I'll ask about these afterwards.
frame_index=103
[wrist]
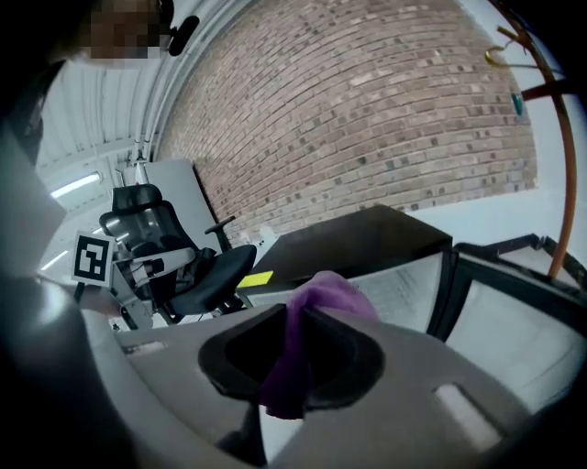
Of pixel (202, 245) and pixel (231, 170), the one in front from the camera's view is pixel (231, 170).
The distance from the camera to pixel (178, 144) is 1238 mm.
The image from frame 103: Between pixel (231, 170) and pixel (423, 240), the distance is 1252 mm.
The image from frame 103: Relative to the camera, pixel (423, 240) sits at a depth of 187 mm.
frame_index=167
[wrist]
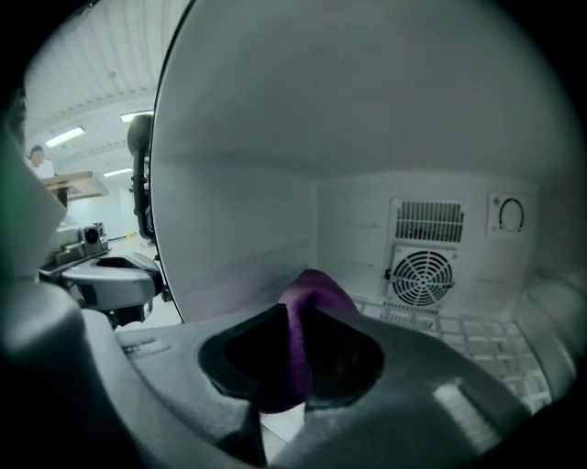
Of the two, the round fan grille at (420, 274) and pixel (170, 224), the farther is the round fan grille at (420, 274).
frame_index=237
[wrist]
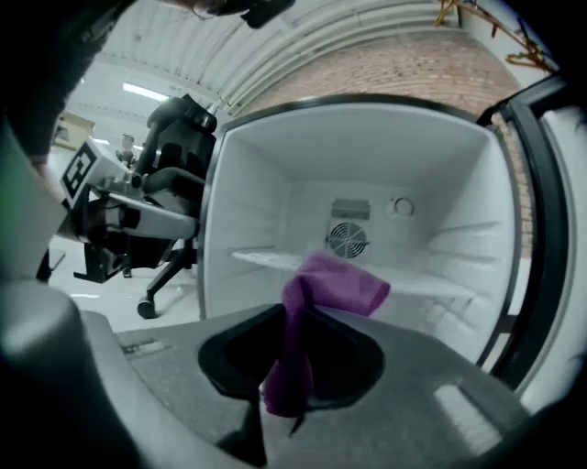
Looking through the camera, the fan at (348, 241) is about 296 mm away.
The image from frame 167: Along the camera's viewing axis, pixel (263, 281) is 162 mm out.
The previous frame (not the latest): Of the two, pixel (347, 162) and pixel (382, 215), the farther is pixel (382, 215).
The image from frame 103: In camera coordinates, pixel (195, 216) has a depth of 1186 mm.
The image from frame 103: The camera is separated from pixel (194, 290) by 480 mm.
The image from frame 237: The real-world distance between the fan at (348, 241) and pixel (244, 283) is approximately 240 mm.
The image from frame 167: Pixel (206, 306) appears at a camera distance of 111 mm.
